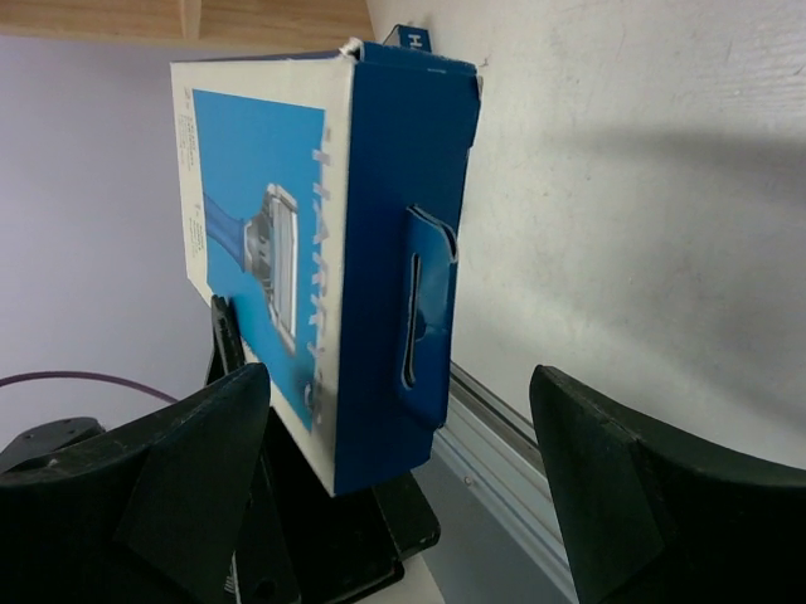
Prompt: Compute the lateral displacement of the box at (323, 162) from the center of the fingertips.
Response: 0.015 m left

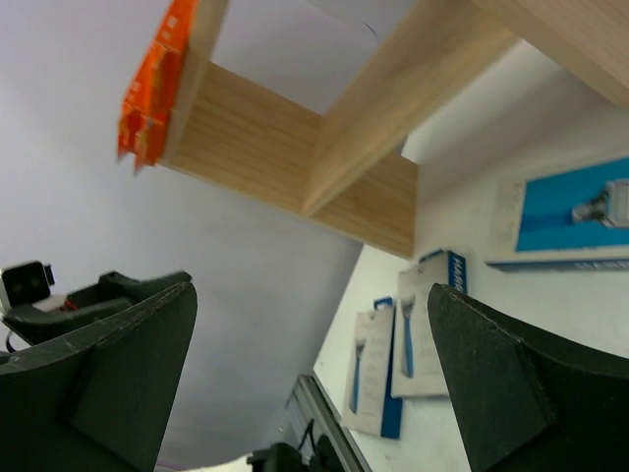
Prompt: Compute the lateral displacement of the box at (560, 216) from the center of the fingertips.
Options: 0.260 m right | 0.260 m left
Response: 0.260 m right

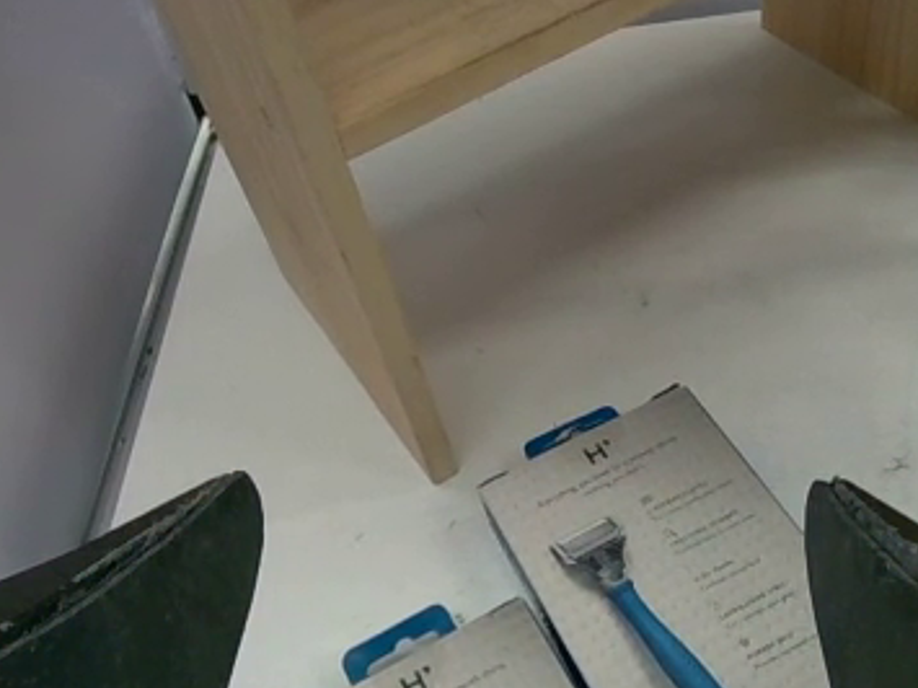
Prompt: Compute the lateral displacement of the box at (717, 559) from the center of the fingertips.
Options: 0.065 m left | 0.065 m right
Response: 0.065 m right

